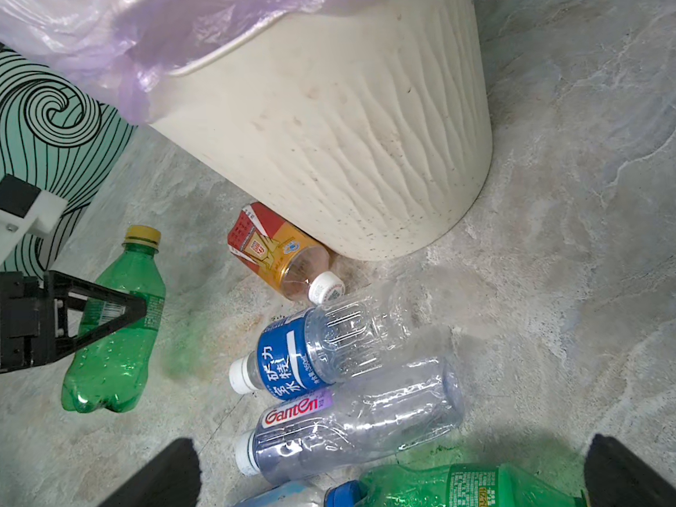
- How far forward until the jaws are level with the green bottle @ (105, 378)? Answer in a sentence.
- The green bottle @ (105, 378) lies ahead of the gripper tips, along the gripper axis, by 19.4 cm.
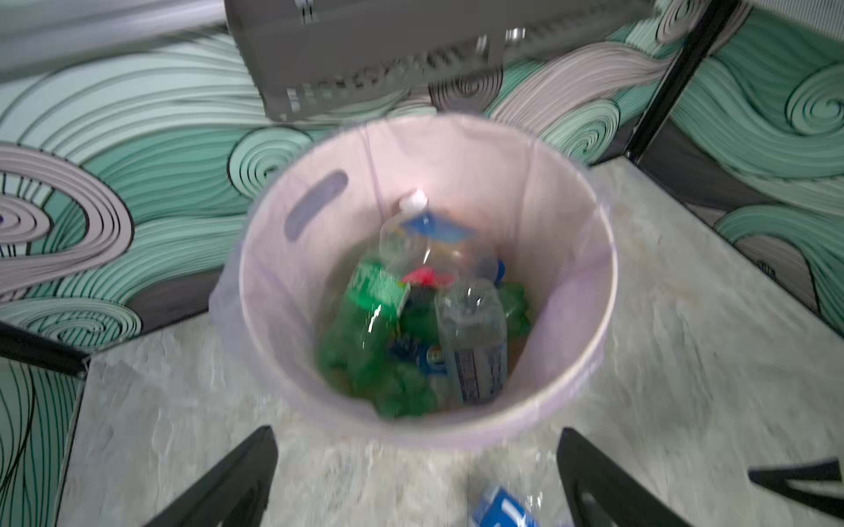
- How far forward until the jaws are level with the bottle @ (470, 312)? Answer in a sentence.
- The bottle @ (470, 312) lies ahead of the gripper tips, along the gripper axis, by 13.5 cm.
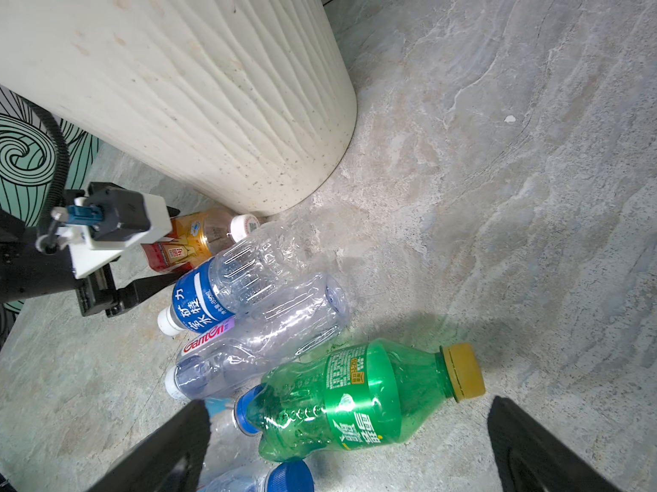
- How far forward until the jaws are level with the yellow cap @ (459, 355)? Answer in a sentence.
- The yellow cap @ (459, 355) lies ahead of the gripper tips, along the gripper axis, by 6.7 cm.
